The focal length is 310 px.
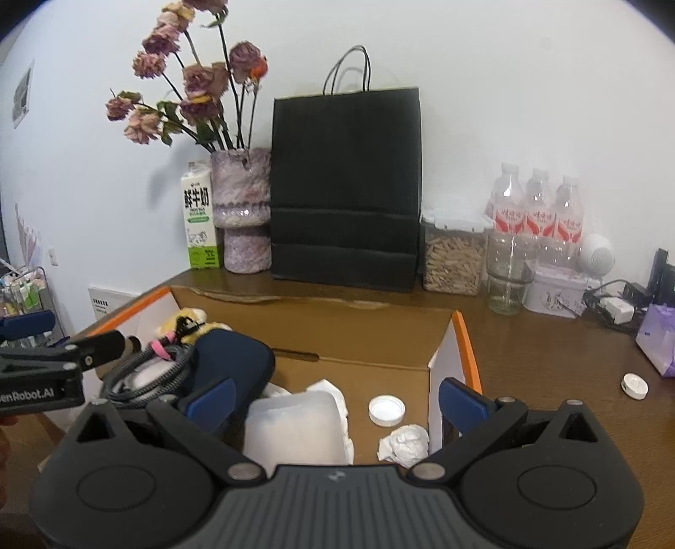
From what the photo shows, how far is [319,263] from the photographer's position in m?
0.536

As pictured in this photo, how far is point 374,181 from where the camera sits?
459mm

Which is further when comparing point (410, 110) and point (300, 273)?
point (300, 273)

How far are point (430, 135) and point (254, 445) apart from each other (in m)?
0.552

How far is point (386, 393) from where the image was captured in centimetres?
28.5

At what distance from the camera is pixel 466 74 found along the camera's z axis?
42.0 centimetres

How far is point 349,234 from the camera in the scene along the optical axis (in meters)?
0.503

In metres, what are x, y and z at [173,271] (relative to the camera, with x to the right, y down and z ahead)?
(-0.478, -0.097, 0.815)

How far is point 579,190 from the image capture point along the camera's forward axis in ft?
1.425

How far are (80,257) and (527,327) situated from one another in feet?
4.874

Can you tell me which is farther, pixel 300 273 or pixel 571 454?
pixel 300 273

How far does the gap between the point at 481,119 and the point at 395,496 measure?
23.55 inches

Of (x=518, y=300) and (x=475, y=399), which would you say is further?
(x=518, y=300)

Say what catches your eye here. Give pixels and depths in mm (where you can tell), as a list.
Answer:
- brown wooden desk [549, 351]: 334 mm
- dark blue soft pouch [232, 359]: 230 mm
- round white bottle cap [387, 411]: 250 mm
- crumpled white paper ball [403, 446]: 208 mm
- see-through plastic tub [295, 427]

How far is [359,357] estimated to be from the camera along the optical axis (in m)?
0.323

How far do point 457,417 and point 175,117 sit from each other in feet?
2.214

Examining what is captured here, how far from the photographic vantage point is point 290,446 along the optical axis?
17.6 cm

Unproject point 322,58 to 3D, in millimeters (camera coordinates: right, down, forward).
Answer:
(-34, -485, 478)
